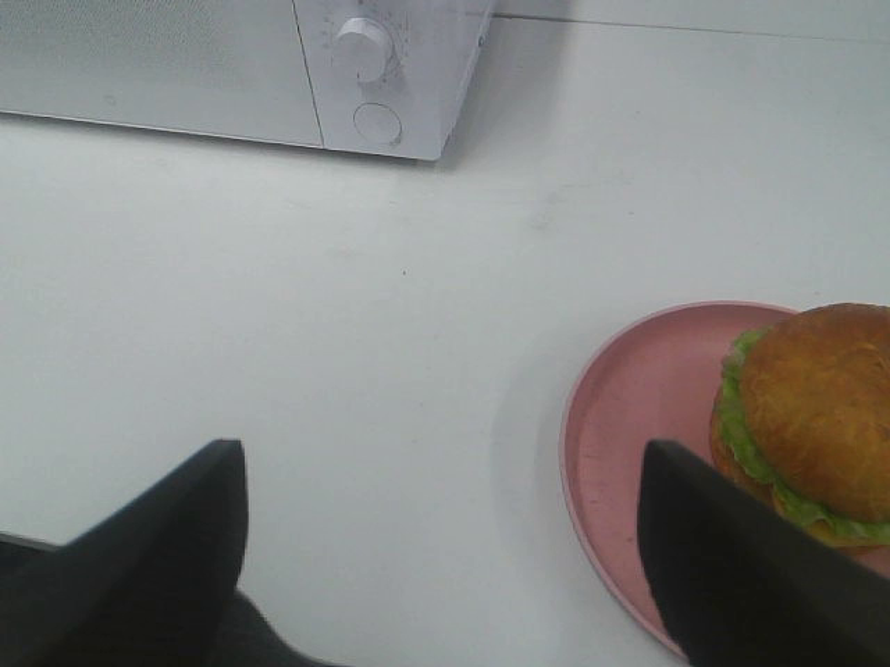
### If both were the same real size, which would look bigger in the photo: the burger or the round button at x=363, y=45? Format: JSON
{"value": "the burger"}

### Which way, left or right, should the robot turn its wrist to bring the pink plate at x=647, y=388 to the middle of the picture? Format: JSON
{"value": "right"}

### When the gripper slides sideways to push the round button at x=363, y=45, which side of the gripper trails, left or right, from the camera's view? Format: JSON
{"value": "right"}

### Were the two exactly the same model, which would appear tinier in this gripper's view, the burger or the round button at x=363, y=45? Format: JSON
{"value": "the round button"}

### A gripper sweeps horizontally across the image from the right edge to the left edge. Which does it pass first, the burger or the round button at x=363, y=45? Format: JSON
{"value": "the burger"}

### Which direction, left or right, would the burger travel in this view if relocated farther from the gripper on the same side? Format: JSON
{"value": "right"}

